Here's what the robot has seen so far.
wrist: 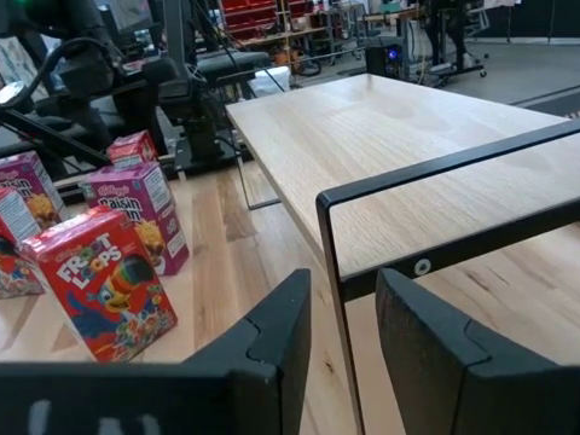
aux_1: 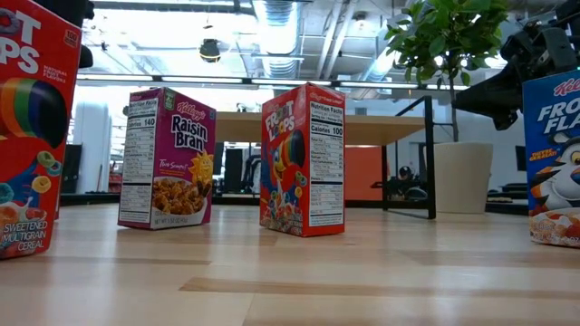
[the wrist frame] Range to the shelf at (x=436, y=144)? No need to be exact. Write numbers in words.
twenty-six centimetres
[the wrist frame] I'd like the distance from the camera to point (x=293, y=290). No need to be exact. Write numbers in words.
nine centimetres
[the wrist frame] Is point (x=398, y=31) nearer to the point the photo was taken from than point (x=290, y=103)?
no
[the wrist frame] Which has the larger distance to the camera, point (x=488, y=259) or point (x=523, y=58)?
point (x=523, y=58)
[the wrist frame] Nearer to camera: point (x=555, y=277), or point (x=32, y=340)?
point (x=555, y=277)
